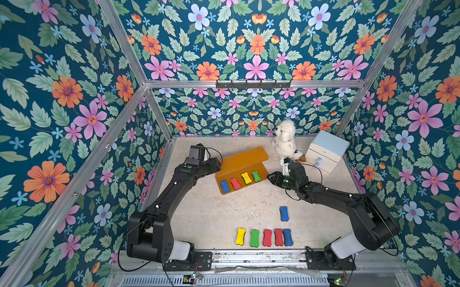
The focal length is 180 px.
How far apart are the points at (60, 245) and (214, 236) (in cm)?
52.4
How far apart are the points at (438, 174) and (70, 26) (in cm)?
135.4
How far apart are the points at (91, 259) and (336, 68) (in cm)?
136.0
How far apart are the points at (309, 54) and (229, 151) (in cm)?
69.1
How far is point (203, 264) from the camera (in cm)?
74.3
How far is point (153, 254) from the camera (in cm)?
42.8
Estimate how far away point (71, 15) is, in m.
0.580
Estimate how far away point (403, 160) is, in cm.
76.3
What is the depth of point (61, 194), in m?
0.536
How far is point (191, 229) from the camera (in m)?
0.846
